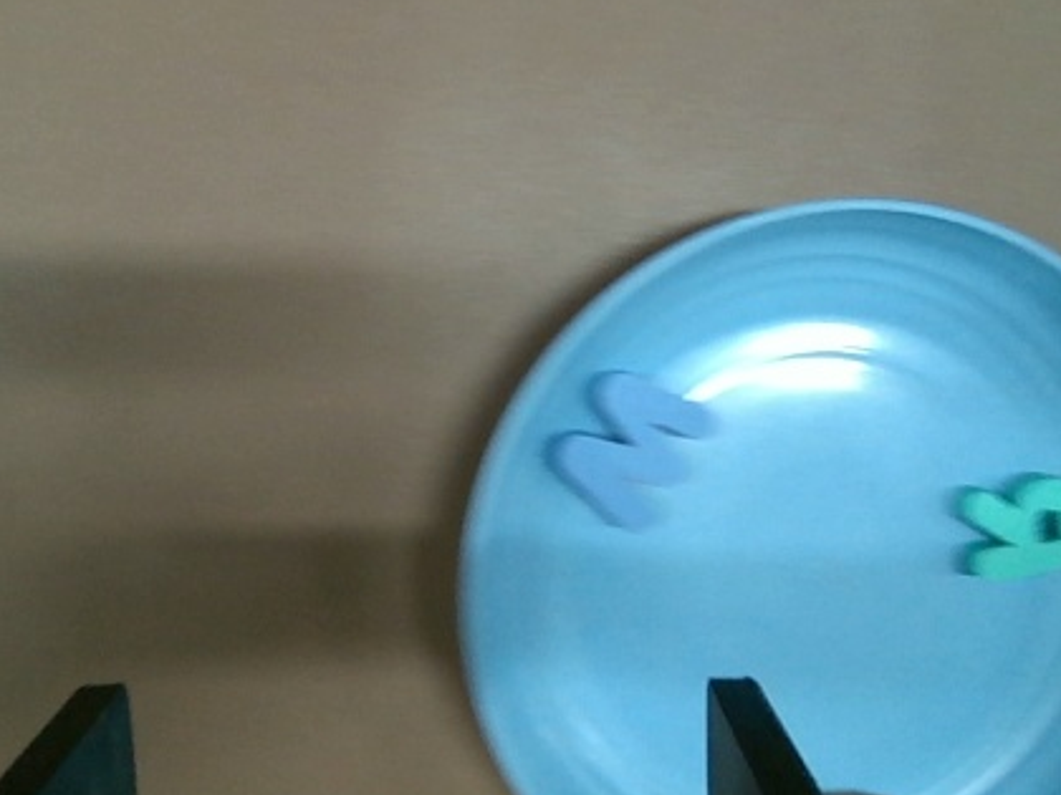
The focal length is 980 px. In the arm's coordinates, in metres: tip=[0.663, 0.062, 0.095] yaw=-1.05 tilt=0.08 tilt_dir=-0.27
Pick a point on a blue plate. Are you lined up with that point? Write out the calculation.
Blue plate: at (736, 470)
Where the gripper would land: (420, 537)
Error right in the image ~ 0.085 m
Error up in the image ~ 0.016 m
Image right, in the arm's axes = (cos(yaw), sin(yaw)) = (cos(-1.05), sin(-1.05)) = (0.498, -0.867)
Image up, in the arm's axes = (-sin(yaw), cos(yaw)) = (0.867, 0.498)
Move = error right * image right + error up * image up = 0.085 * (0.498, -0.867) + 0.016 * (0.867, 0.498) = (0.056, -0.066) m
Target = tip + move = (0.663, 0.062) + (0.056, -0.066) = (0.719, -0.004) m
Length of the move = sqrt(0.056**2 + (-0.066)**2) = 0.087 m
Lined up (within 0.02 m)? 0.087 >= 0.02, so no
